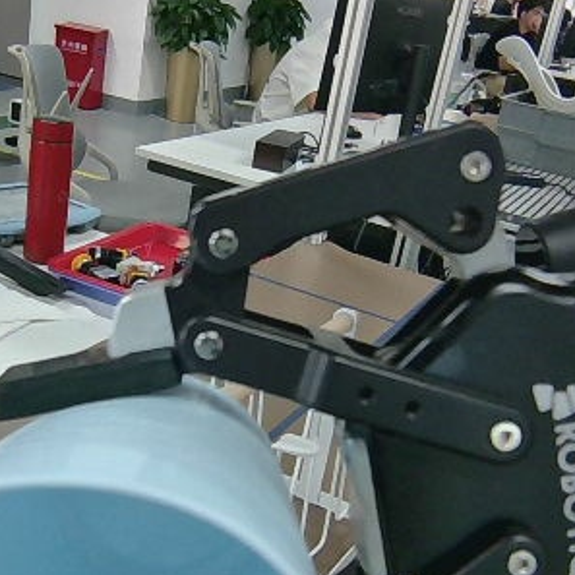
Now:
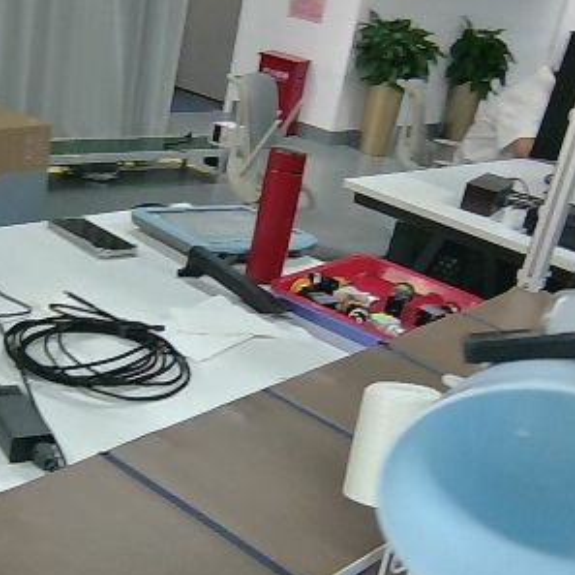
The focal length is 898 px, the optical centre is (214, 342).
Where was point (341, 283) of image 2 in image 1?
[124, 255]
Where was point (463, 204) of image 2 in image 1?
[254, 162]
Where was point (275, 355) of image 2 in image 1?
[54, 338]
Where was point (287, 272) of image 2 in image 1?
[68, 248]
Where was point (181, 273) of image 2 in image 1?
out of view
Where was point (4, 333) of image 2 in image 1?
out of view
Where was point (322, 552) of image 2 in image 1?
hidden
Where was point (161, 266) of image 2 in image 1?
out of view
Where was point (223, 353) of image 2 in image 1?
out of view
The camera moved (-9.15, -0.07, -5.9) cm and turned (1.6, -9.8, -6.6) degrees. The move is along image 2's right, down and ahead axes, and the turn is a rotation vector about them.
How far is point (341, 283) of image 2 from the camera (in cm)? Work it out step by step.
In image 1: (124, 255)
Lens distortion: small
Without the rotation = (124, 255) rotated by (-1.6, 9.8, 6.6) degrees = (287, 279)
Parallax in x = 287 - 341 = -54 px
Pixels from centre = 287 - 214 = 73 px
Depth = (focal length · move right - pixels from centre · move ahead) / parallax = (898 · (-9.15) - 73 · (-5.9)) / (-54) = (-8216.7 - (-430.7)) / (-54) = -7786 / (-54) = 144.2 cm
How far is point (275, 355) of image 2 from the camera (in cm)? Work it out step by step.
In image 1: (54, 338)
Lens distortion: small
Without the rotation = (54, 338) rotated by (-1.6, 9.8, 6.6) degrees = (209, 354)
Parallax in x = 209 - 275 = -66 px
Pixels from centre = 209 - 214 = -5 px
Depth = (focal length · move right - pixels from centre · move ahead) / parallax = (898 · (-9.15) - (-5) · (-5.9)) / (-66) = (-8216.7 - 29.5) / (-66) = -8246.2 / (-66) = 124.9 cm
